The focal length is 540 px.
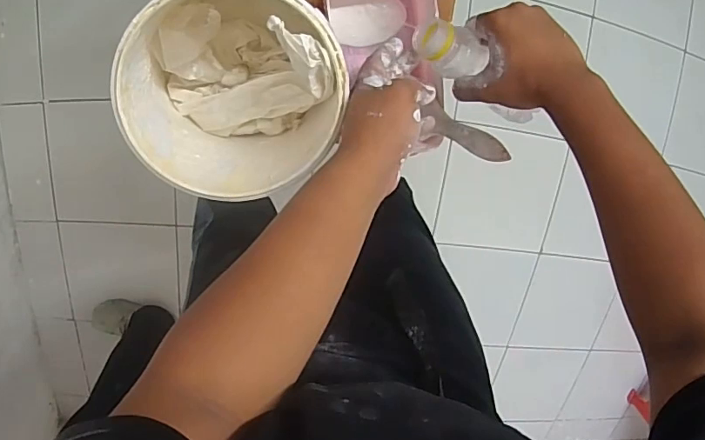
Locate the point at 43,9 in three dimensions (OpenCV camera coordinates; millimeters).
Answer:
(-628, -482, 952)

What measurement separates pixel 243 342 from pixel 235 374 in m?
0.020

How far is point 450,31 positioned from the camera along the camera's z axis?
1.436 ft

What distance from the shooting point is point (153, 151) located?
43.2cm

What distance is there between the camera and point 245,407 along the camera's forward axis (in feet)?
1.006

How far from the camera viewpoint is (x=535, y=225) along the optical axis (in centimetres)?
131.5

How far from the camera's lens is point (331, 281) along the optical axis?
366 millimetres

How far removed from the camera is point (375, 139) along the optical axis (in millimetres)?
382

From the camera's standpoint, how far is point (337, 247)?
36.5 centimetres

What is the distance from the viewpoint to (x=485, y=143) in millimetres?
490

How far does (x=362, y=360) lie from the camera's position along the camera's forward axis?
503 millimetres

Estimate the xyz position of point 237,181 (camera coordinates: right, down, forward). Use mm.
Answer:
(-103, -36, 481)

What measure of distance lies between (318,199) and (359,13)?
11.29 inches

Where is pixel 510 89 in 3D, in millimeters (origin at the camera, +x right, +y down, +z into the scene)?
(133, -109, 423)
